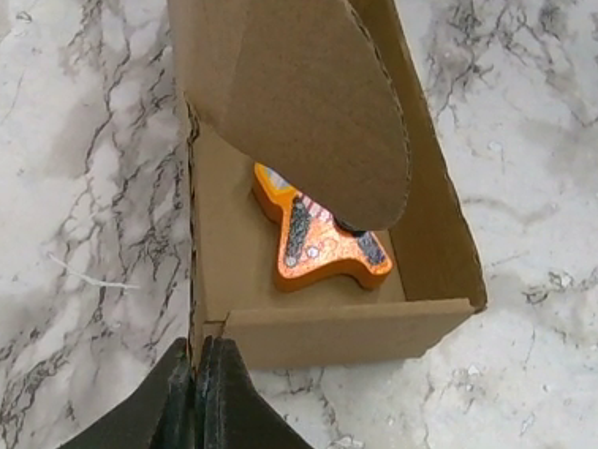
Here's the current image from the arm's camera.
Input: How far away from the viewer does the spot at pixel [505, 67] sit in m? Number only.
Output: 0.375
Input: depth from camera for the spot at pixel [94, 73]
[m] Number only.
Output: 0.312
Input: In this picture, how far from the camera is the spot at pixel [158, 275] in m? Number only.
Output: 0.266
Input: How far apart are the spot at pixel [348, 445] and the spot at pixel [143, 302] in real space, point to point in m? Number only.
Output: 0.104
Input: What depth does the camera see the spot at pixel [67, 95] at in m? Number only.
Output: 0.302
Input: Is it the case that the spot at pixel [348, 445] is closer to the camera than the spot at pixel [492, 323]? Answer yes or no.
Output: Yes.
Input: Work out how far the spot at pixel [143, 302] is from the camera's viewpoint. [m] Number only.
Output: 0.259
